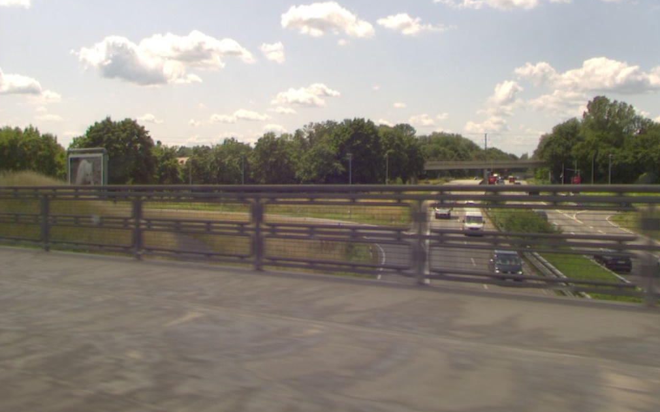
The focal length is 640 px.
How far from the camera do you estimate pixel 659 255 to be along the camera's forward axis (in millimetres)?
5795

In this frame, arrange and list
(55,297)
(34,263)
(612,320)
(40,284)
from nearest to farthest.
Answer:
(55,297) < (40,284) < (34,263) < (612,320)

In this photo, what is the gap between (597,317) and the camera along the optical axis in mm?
32234

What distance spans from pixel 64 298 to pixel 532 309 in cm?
3313

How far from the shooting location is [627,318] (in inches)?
1062

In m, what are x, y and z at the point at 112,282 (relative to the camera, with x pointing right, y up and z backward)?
(-2.56, -0.86, -7.40)

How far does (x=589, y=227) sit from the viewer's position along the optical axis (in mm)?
6075

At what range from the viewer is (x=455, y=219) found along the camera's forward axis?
6716 millimetres

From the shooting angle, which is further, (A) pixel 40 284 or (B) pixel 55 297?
(A) pixel 40 284

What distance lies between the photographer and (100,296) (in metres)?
6.58

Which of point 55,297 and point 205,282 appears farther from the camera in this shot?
point 205,282

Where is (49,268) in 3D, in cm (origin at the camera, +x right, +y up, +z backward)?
(-383, -82, -856)

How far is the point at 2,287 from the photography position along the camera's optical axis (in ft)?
23.7

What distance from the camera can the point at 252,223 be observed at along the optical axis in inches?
316

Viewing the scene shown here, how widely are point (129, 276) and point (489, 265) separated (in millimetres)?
4283

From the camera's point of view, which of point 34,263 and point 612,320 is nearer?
point 34,263

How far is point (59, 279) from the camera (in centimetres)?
766

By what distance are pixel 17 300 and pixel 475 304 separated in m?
33.0

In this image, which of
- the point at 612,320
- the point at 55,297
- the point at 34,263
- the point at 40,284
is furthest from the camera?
the point at 612,320

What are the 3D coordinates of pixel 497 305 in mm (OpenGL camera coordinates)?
(9341, -5363, -37046)

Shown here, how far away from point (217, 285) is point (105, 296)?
3.97 feet

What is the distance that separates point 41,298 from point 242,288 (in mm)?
2090

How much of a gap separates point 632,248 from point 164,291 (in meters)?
4.59
